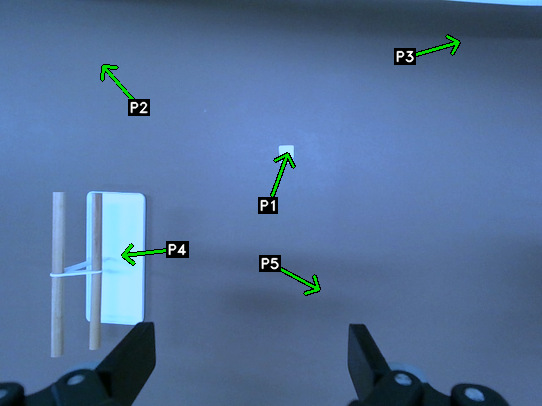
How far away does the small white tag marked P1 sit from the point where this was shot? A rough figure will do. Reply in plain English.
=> That's 57 centimeters.
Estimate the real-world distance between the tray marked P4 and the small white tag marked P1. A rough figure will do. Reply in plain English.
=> approx 35 centimeters
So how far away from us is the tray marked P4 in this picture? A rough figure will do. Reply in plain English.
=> Looks like 59 centimeters.
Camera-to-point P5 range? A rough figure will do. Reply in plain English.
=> Roughly 58 centimeters.
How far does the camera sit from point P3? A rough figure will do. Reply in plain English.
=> That's 54 centimeters.
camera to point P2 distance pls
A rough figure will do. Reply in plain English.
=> Estimated at 58 centimeters.
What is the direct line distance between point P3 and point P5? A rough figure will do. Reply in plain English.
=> Looks like 48 centimeters.
